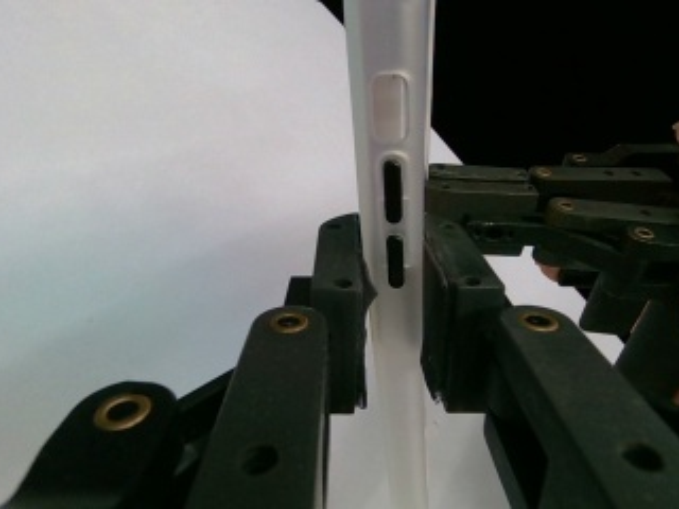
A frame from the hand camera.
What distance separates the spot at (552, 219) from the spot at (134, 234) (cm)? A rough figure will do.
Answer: 18 cm
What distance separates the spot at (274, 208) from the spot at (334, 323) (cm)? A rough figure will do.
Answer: 21 cm
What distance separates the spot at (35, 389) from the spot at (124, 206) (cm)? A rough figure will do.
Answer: 9 cm
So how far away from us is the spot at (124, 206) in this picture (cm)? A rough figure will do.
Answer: 23 cm
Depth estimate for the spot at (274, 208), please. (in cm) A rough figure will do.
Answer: 29 cm
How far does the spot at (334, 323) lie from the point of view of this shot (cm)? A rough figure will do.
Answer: 8 cm
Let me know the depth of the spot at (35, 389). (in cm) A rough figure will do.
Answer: 17 cm
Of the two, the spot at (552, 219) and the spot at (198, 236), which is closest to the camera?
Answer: the spot at (552, 219)
